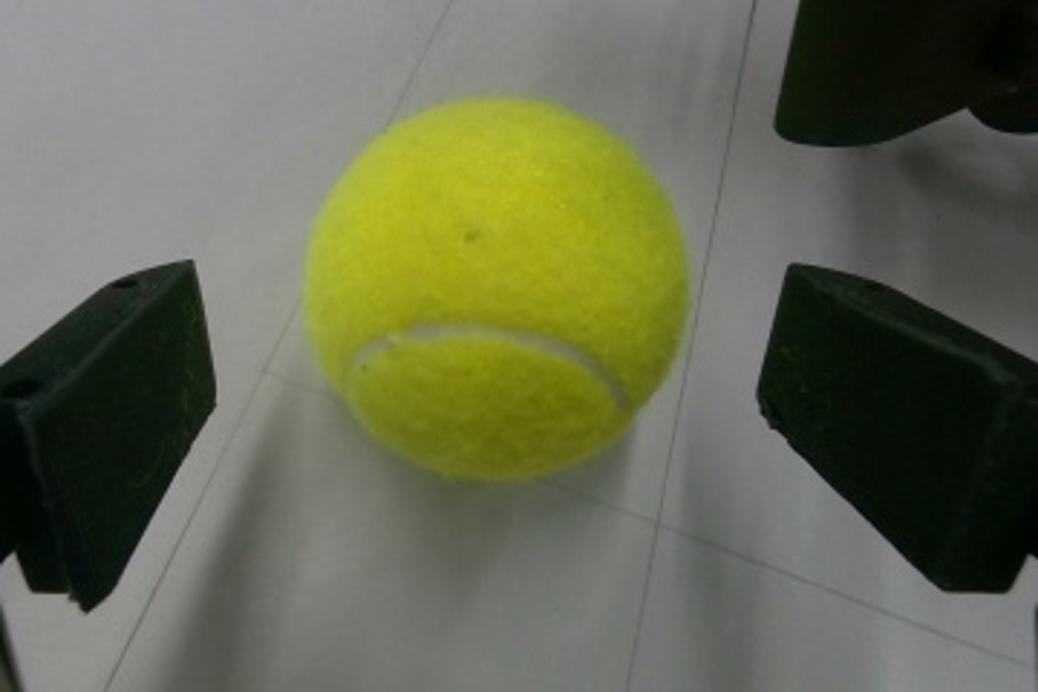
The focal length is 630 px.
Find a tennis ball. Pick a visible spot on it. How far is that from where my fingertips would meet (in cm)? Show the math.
Where the fingertips would meet: pixel (474, 319), depth ≈ 10.8 cm
Tennis ball: pixel (494, 295), depth ≈ 8.5 cm
Forward = object depth − fingertip depth = 8.5 − 10.8 = -2.3 cm
Right of the fingertips ≈ 0.2 cm
Down from the fingertips ≈ -0.2 cm
Straight-line distance = √(forward² + right² + down²) = √((-2.3)² + 0.2² + (-0.2)²) = 2.3 cm
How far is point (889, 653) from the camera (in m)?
0.136
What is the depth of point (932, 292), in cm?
18.1
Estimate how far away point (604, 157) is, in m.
0.095
